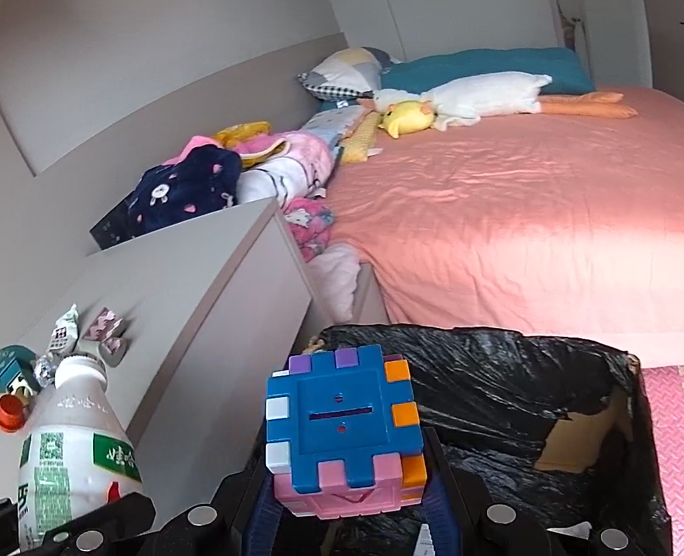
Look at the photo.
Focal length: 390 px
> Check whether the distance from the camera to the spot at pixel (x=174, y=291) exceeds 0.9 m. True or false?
false
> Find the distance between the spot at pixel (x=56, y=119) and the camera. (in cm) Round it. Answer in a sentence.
From where the picture was taken, the spot at pixel (x=56, y=119) is about 63 cm away.
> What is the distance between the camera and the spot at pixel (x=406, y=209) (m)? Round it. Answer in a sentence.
The range from the camera to the spot at pixel (x=406, y=209) is 0.97 m.
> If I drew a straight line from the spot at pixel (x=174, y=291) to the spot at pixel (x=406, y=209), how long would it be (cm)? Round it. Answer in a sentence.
Measured in 3D, the distance from the spot at pixel (x=174, y=291) to the spot at pixel (x=406, y=209) is 69 cm.
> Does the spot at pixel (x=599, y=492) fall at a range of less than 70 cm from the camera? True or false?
true
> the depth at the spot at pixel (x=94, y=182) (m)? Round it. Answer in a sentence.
In camera coordinates, the spot at pixel (x=94, y=182) has a depth of 0.74 m.
